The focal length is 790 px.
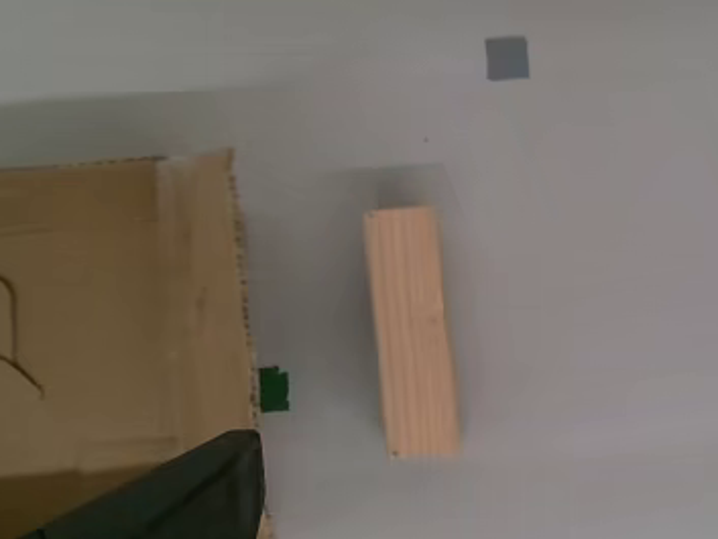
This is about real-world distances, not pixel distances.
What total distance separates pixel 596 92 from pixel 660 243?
95 mm

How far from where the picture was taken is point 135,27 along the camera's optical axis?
0.501m

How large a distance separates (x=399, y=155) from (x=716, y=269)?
194 mm

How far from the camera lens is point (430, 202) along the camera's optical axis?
462 millimetres

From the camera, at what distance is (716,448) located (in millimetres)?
419

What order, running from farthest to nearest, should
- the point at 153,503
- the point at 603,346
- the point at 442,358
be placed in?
the point at 603,346 → the point at 442,358 → the point at 153,503

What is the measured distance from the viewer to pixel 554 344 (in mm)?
441

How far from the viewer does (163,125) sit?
1.608 ft

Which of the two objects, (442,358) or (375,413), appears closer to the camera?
(442,358)

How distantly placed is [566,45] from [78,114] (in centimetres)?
29.1

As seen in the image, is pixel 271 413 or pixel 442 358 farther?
pixel 271 413

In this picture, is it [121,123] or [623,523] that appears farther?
[121,123]

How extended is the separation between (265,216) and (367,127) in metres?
0.079

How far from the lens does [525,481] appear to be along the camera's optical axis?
17.04 inches

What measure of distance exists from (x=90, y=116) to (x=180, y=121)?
0.054m

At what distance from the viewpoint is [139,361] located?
18.10 inches

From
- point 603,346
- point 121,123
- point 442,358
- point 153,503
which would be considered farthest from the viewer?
point 121,123

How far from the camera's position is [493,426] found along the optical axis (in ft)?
1.443

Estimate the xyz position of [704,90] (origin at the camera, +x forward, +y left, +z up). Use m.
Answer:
(0.445, -0.201, 0.104)

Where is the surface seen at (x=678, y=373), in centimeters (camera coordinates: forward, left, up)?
(42.8, -18.1, -5.8)

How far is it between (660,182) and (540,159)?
0.070 m

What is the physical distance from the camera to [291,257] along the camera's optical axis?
1.536ft

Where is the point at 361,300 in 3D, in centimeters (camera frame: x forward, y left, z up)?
(45.9, -0.2, -1.8)
